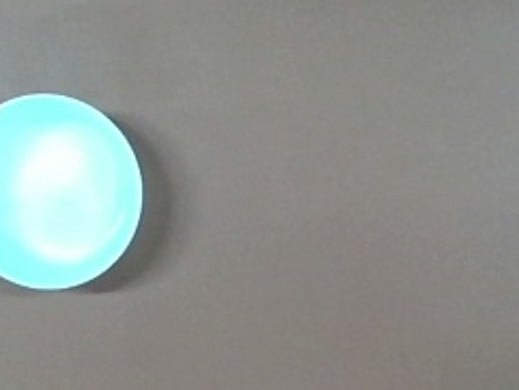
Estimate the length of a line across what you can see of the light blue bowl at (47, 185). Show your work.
True size ~ 12.2 cm
Edges: (46, 94), (46, 289)
Size in the image = 289 - 94 = 195 px
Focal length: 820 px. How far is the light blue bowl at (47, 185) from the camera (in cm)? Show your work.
Depth = focal length * true size / size in the image = 820 * 12.2 / 195 = 51.3 cm
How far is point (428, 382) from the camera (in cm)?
55.6
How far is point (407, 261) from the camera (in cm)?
54.5
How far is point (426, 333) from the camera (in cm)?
55.1
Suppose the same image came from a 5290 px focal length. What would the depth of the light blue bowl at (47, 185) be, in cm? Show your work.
Depth = focal length * true size / size in the image = 5290 * 12.2 / 195 = 331.0 cm
